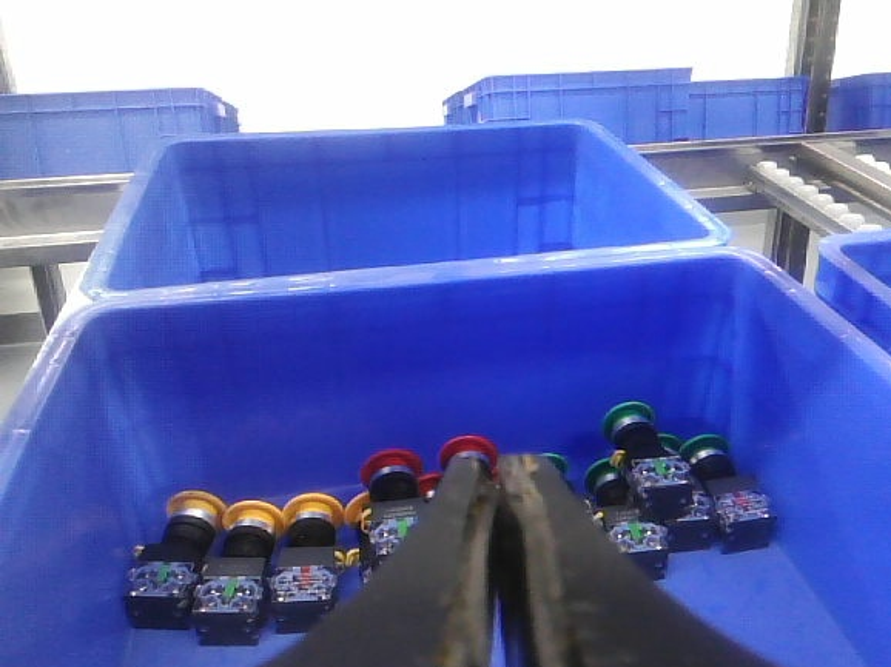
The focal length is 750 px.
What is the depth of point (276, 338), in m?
0.457
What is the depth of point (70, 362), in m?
0.389
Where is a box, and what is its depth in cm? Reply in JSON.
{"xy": [227, 208], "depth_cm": 73.2}
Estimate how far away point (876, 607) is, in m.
0.405
